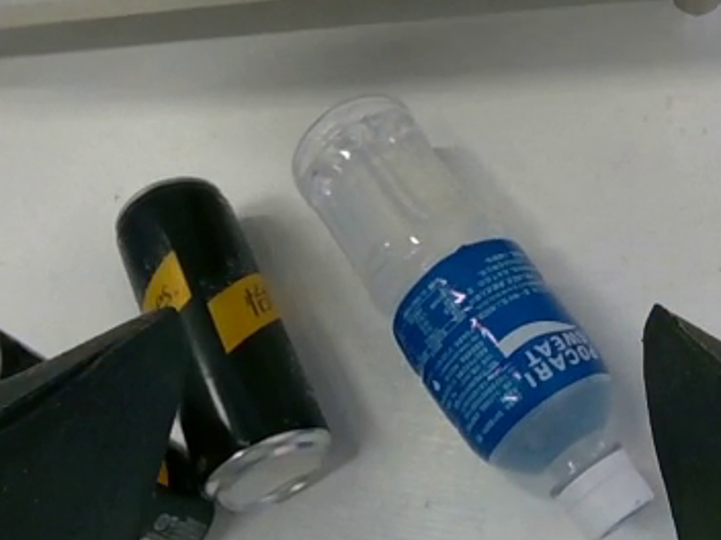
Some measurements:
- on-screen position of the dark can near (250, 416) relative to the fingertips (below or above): below
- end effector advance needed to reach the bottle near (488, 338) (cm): 7.9
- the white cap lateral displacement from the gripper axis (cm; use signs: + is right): +6.6
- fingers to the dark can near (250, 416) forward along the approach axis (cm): 6.7
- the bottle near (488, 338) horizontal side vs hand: right
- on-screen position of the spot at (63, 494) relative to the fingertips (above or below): below
